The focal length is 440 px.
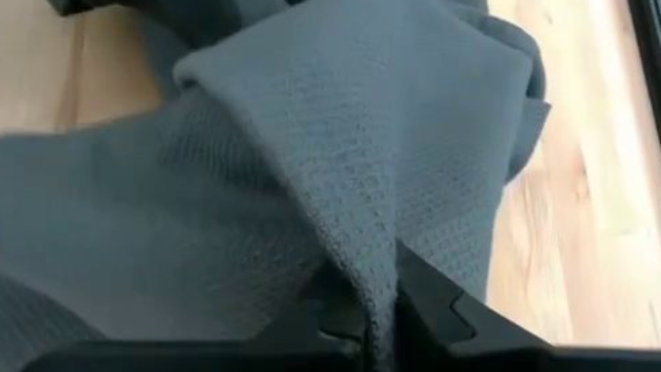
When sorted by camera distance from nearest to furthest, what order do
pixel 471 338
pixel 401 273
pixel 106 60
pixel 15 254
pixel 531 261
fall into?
pixel 471 338
pixel 401 273
pixel 15 254
pixel 106 60
pixel 531 261

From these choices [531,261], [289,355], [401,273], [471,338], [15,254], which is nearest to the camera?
[289,355]

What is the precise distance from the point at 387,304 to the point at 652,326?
1.270ft

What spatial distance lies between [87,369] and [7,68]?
0.235m

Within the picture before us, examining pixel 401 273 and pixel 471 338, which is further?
pixel 401 273

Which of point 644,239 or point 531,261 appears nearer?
point 531,261

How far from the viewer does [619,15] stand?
433 millimetres

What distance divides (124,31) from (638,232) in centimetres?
42.0

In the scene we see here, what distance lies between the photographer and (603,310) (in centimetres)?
33.8

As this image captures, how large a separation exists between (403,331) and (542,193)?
0.996 feet

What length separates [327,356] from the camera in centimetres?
3.5

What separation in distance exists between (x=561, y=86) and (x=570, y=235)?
0.129m

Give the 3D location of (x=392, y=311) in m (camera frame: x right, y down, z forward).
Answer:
(0.011, 0.022, 0.078)

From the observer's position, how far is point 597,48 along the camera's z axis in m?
0.407

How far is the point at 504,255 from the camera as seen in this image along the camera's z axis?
31.0 centimetres

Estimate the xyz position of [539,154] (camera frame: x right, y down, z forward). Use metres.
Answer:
(0.165, -0.025, 0.346)

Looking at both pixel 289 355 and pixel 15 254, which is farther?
pixel 15 254

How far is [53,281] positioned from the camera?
6.52 inches

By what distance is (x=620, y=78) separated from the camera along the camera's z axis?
1.353 ft

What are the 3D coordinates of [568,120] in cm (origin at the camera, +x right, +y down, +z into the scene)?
(20.1, -5.6, 36.8)

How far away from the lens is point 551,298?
319 millimetres

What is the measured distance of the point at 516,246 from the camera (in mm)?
316
